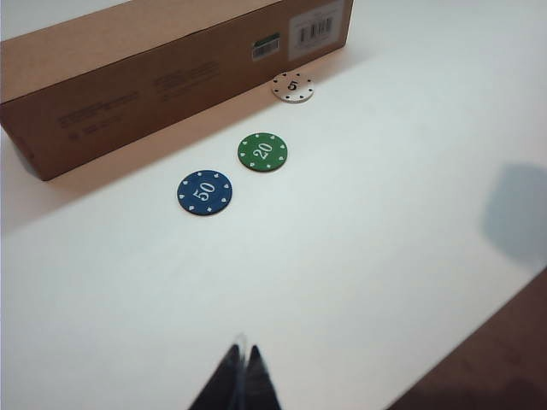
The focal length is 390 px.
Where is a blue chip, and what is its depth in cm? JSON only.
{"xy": [203, 192], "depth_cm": 27.3}
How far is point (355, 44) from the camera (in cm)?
38.2
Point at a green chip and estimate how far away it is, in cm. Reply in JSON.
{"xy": [262, 151], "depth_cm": 29.7}
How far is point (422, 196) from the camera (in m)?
0.281
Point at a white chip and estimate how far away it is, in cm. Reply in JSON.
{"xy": [292, 85], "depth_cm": 34.1}
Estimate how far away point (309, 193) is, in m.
0.279
